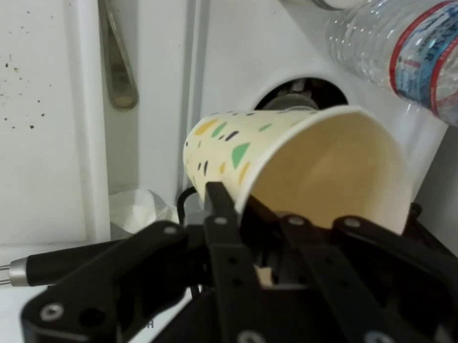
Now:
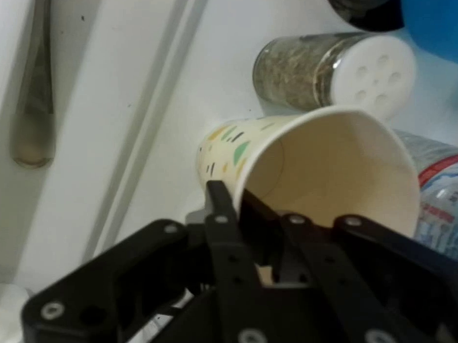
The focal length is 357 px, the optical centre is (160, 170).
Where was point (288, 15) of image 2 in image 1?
out of view
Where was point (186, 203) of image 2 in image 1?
[244, 103]
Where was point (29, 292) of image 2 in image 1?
[152, 193]
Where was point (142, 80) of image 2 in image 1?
[184, 21]
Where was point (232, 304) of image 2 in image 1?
on the gripper
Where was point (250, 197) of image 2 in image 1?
on the gripper
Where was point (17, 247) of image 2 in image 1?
[134, 166]
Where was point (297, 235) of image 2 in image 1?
on the gripper
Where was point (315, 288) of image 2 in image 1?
on the gripper
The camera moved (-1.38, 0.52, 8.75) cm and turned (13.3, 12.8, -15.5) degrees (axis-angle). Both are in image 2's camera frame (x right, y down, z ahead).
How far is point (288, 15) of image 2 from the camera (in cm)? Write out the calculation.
Same point in image 1: out of view, so can't triangulate
Depth: about 24.2 cm
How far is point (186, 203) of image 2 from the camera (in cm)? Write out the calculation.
Same point in image 1: (244, 103)
Lens distortion: small
Without the rotation = (244, 103) rotated by (-13.3, -12.8, 15.5) degrees = (166, 200)
Parallax in x = 166 - 186 = -20 px
Pixels from centre = 166 - 160 = 6 px
Depth = (focal length * move right - pixels from centre * move ahead) / parallax = (357 * (-1.38) - 6 * 8.75) / (-20) = (-492.66 - 52.5) / (-20) = -545.16 / (-20) = 27.3 cm
